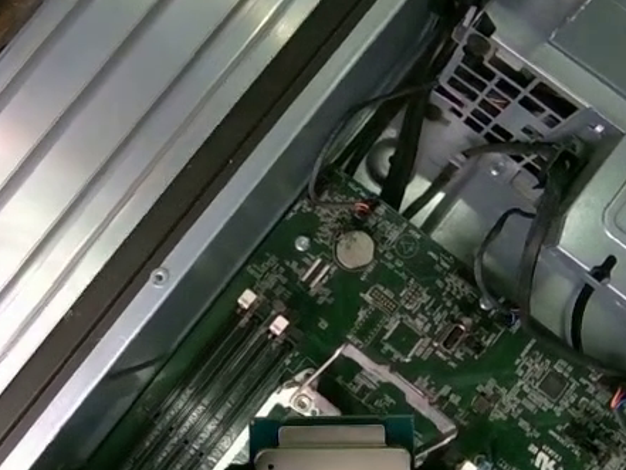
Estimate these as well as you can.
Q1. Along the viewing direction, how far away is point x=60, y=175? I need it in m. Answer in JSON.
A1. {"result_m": 0.332}

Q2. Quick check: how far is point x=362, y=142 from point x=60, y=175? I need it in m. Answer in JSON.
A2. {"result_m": 0.181}

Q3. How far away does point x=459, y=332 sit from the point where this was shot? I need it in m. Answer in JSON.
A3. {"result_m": 0.282}

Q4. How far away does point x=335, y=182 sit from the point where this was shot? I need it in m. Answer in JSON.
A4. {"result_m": 0.302}

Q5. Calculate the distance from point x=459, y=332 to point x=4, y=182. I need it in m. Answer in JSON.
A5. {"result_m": 0.276}

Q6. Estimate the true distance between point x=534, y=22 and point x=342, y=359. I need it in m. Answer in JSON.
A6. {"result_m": 0.178}

